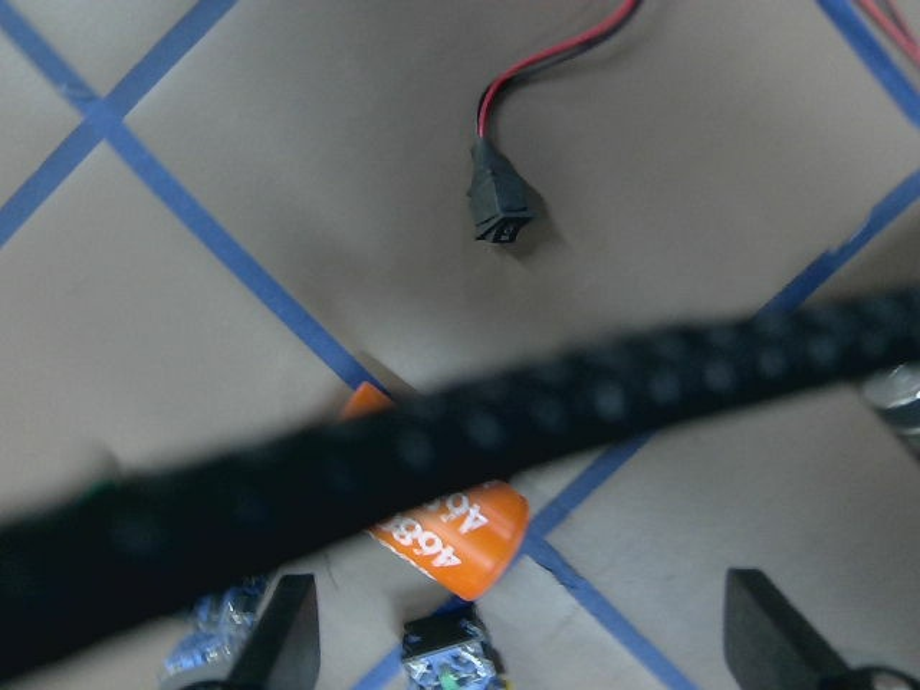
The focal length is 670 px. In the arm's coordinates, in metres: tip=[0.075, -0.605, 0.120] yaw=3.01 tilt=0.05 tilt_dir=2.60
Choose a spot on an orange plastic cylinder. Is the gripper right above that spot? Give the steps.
Orange plastic cylinder: pixel (465, 535)
Spot straight below the gripper: (482, 444)
Offset right in the image ≈ -0.009 m
Offset up in the image ≈ -0.022 m
Image right, in the arm's axes = (cos(yaw), sin(yaw)) = (cos(3.01), sin(3.01)) = (-0.991, 0.131)
Image up, in the arm's axes = (-sin(yaw), cos(yaw)) = (-0.131, -0.991)
Move = offset right · image right + offset up · image up = -0.009 · (-0.991, 0.131) + (-0.022) · (-0.131, -0.991) = (0.012, 0.021) m
Goal = tip + move = (0.075, -0.605) + (0.012, 0.021) = (0.087, -0.584) m
Distance to move = √(0.012² + 0.021²) = 0.024 m
Lined up (within 0.02 m)? 0.024 ≥ 0.02, so no
